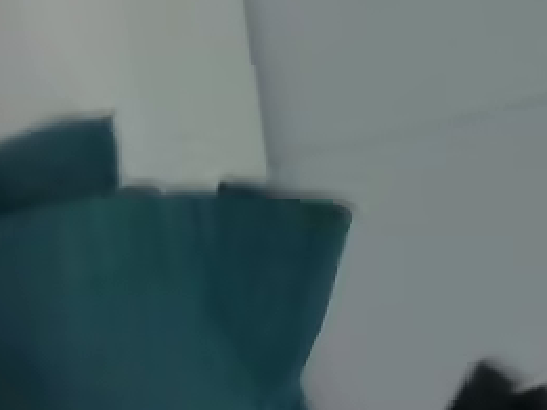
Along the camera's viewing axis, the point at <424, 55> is 1.01 m out.
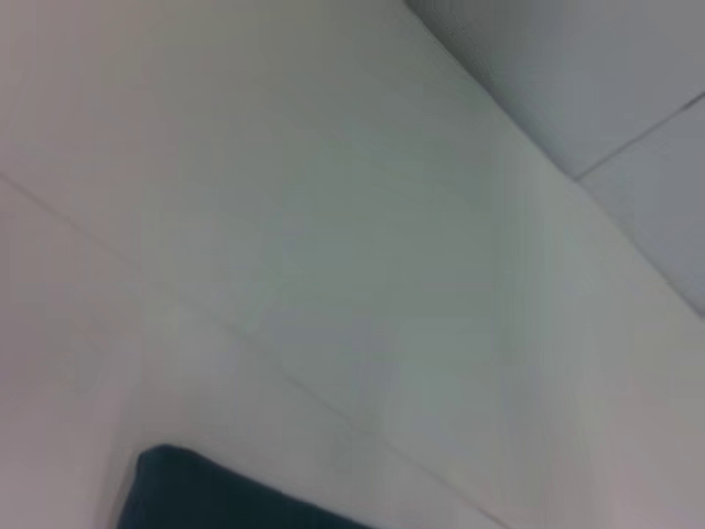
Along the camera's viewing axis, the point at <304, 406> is 0.33 m out.
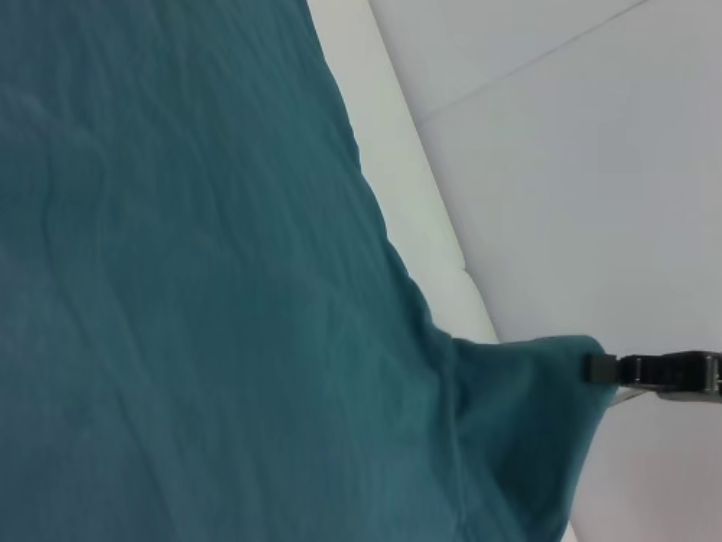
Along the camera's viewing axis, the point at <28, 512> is 0.24 m out.
